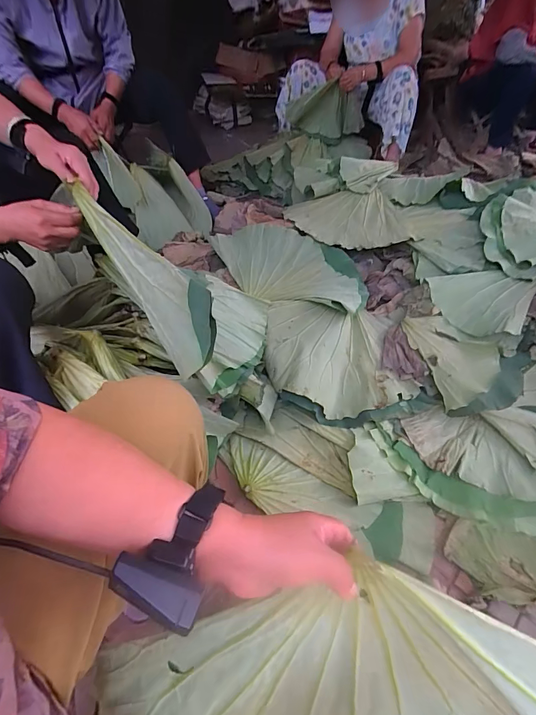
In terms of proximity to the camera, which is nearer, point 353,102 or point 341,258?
point 341,258

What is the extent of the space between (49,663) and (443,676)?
375mm

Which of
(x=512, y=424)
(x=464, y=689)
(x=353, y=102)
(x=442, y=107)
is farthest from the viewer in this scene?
(x=442, y=107)

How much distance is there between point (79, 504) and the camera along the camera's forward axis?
0.29m

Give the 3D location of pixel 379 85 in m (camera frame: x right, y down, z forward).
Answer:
(0.535, -1.299, 1.790)

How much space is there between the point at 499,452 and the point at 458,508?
0.16 meters

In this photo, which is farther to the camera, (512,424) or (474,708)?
(512,424)

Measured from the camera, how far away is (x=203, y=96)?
7.603ft

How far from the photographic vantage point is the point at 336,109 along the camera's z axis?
1.78m

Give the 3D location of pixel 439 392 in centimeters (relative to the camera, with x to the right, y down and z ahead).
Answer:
(42.5, 8.8, 93.0)

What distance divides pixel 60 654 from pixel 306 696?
25.9 centimetres

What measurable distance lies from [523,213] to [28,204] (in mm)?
1313

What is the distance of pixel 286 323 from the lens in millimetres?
1000

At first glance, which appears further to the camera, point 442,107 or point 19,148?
point 442,107

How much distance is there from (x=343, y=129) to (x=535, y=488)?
1.83m

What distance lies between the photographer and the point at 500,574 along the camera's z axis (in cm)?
71.9

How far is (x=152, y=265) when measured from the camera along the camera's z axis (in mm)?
620

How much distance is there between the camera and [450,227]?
123.6 cm

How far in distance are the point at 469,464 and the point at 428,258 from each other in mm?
645

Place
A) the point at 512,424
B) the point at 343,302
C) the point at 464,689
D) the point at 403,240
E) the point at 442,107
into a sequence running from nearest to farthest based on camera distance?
1. the point at 464,689
2. the point at 512,424
3. the point at 343,302
4. the point at 403,240
5. the point at 442,107

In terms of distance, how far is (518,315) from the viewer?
97.2 cm

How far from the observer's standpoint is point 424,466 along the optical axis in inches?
32.00

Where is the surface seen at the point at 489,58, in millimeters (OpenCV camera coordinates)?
(1251, -1683, 2114)
